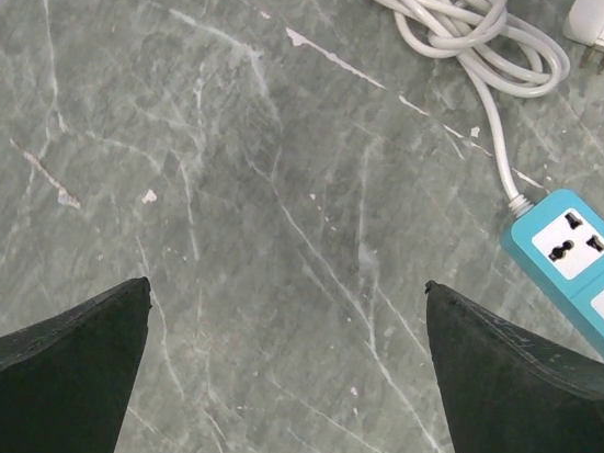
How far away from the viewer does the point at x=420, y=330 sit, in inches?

12.8 inches

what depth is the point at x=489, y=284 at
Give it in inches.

12.7 inches

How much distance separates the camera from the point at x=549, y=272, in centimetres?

28.9 centimetres

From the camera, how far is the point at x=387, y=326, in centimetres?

33.1 centimetres

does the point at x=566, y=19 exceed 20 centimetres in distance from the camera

yes

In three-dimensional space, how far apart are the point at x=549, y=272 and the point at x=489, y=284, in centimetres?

4.3 centimetres

